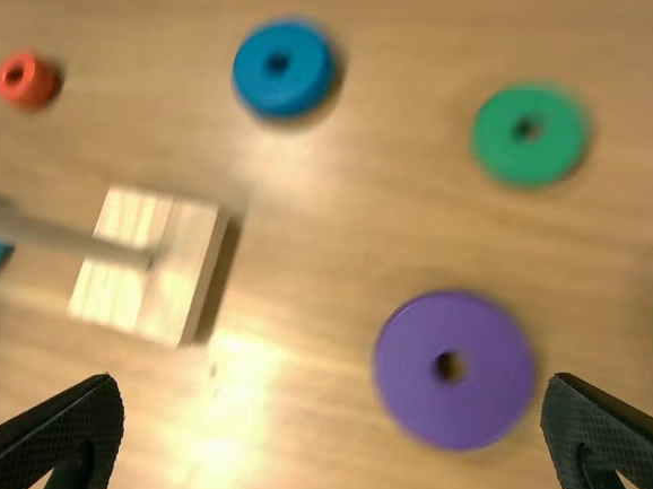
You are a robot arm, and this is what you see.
Range to point (332,270), in millimetres? Roughly is fine.
258
What depth does the camera see point (585,154) at, in millimetres? Roughly is fine.
237
Report the depth value at point (215,25). Use millimetres. Roughly is fine.
319
How far is point (355,128) from me, looking through this camera, in millimetres? Roughly is fine.
274
Which is further into the scene, point (533,391) or point (418,20)?
point (418,20)
